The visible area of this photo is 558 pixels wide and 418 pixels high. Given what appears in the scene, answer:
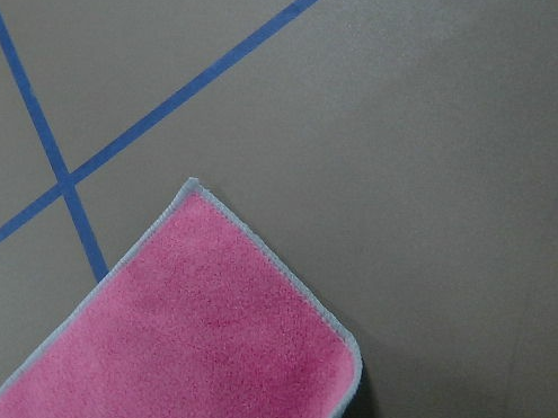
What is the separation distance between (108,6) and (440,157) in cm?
26.0

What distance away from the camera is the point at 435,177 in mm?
263

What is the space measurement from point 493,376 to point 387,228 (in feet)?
0.270

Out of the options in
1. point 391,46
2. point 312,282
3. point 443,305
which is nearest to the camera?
point 443,305

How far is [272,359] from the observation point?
0.260m

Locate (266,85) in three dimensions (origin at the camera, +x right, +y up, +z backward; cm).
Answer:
(-0.7, 7.3, -31.1)

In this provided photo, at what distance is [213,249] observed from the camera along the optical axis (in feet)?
0.944

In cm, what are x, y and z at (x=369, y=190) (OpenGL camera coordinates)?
(4.7, 0.9, -27.2)

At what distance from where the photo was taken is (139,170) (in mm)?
324

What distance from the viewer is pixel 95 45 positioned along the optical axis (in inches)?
14.47

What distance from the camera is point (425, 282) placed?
0.824ft

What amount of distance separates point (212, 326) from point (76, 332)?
9.1cm

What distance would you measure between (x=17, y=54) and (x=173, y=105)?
0.156m

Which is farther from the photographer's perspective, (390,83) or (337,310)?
(390,83)

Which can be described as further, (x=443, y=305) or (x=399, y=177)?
(x=399, y=177)

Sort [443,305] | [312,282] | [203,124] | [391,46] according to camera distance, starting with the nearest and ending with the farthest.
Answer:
[443,305]
[312,282]
[391,46]
[203,124]

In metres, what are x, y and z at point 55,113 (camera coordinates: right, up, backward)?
(-0.158, 0.068, -0.362)

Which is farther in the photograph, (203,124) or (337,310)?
(203,124)

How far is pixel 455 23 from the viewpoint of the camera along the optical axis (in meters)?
0.283

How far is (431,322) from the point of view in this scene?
24.5 cm

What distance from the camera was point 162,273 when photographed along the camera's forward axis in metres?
0.294

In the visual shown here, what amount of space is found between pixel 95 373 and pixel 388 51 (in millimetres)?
245

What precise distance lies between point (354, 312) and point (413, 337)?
3.0cm
